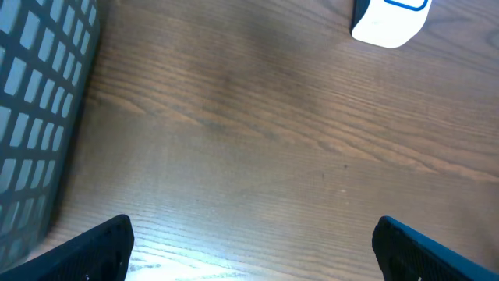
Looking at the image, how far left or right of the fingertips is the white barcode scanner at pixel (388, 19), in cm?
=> 19.5 cm right
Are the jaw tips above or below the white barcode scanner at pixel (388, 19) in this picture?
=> below
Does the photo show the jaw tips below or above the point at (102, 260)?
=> above
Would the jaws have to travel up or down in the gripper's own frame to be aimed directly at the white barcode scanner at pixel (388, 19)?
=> up
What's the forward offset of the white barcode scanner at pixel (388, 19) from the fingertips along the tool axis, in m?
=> 0.326 m
